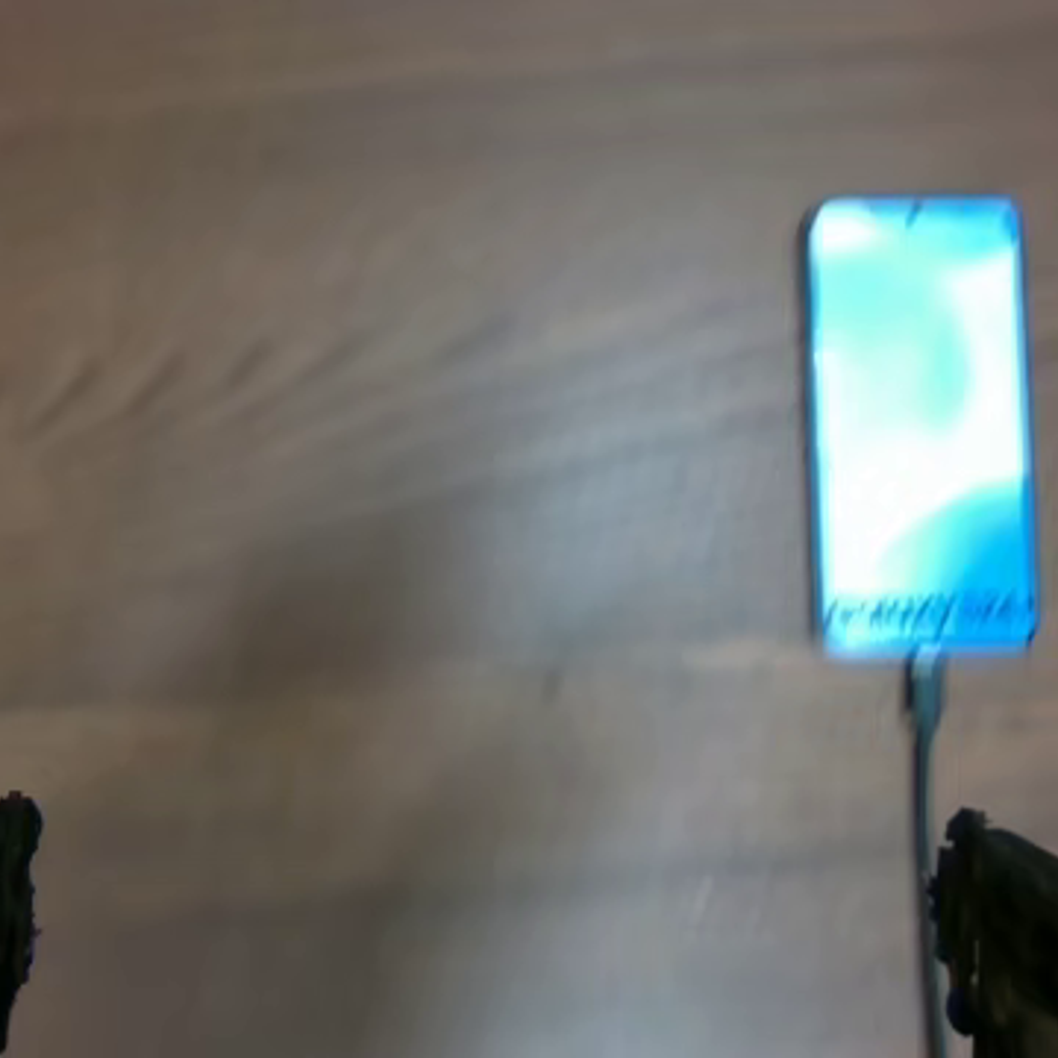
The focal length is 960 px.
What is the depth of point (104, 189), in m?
0.340
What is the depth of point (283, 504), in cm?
33.4
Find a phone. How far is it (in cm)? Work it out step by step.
Pixel: (921, 471)
Endpoints: (909, 198), (928, 647)
Size in the image = √((928 - 909)² + (647 - 198)²) = 449 px
Physical size ≈ 15.7 cm
Depth = focal length · physical size / size in the image = 960 · 15.7 / 449 = 33.6 cm
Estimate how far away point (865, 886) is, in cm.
32.9
